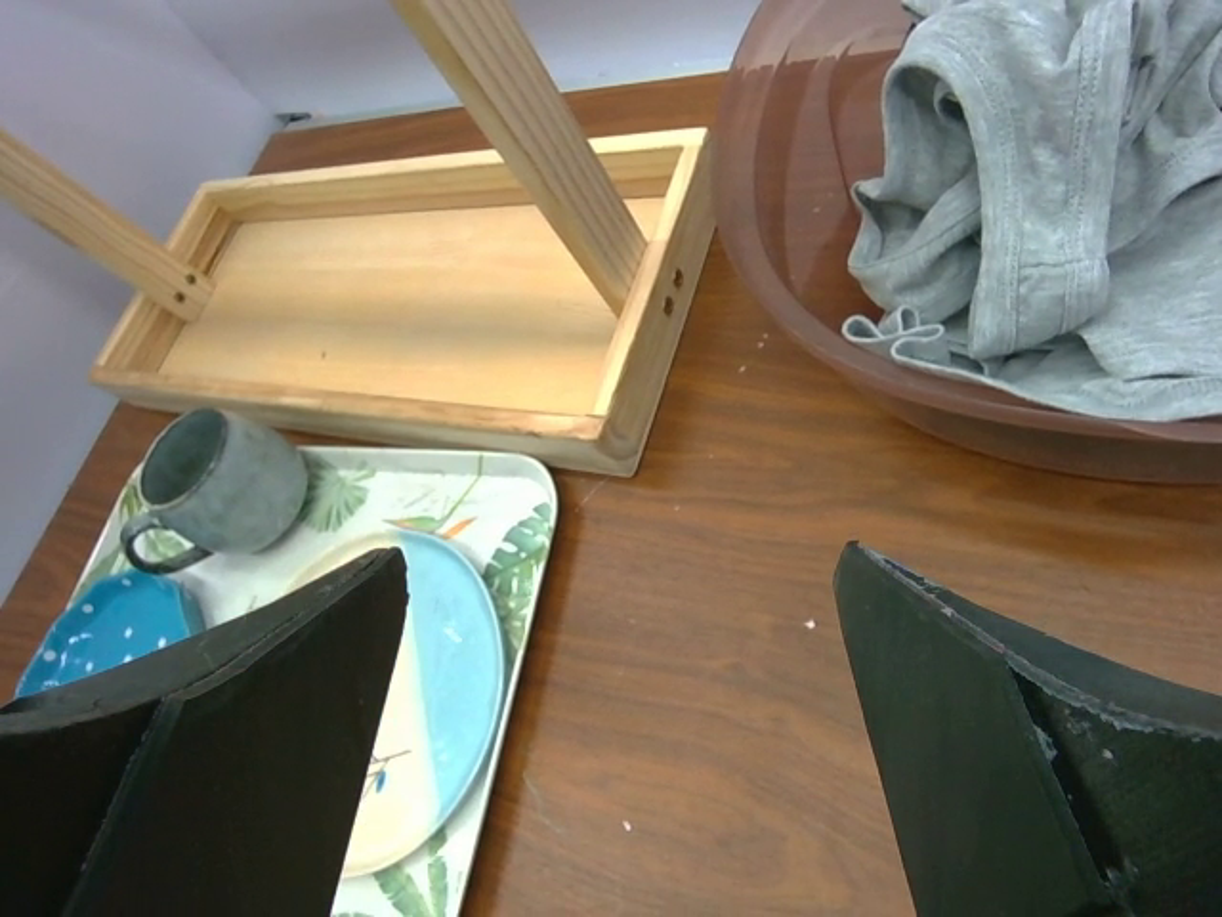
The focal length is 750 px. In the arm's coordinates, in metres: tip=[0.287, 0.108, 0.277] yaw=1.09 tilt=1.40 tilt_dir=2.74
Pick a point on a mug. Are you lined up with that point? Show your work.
Mug: at (222, 482)
Where the gripper would land if it went straight down: (846, 749)
Gap right in the picture ≈ -0.367 m
Gap up in the picture ≈ 0.175 m
Picture right, in the arm's axes = (cos(yaw), sin(yaw)) = (cos(1.09), sin(1.09)) = (0.462, 0.887)
Picture up, in the arm's axes = (-sin(yaw), cos(yaw)) = (-0.887, 0.462)
Move = gap right × picture right + gap up × picture up = -0.367 × (0.462, 0.887) + 0.175 × (-0.887, 0.462) = (-0.325, -0.245) m
New position = tip + move = (0.287, 0.108) + (-0.325, -0.245) = (-0.038, -0.137) m
Length of the move = √((-0.325)² + (-0.245)²) = 0.407 m
Lined up (within 0.02 m)? 0.407 ≥ 0.02, so no
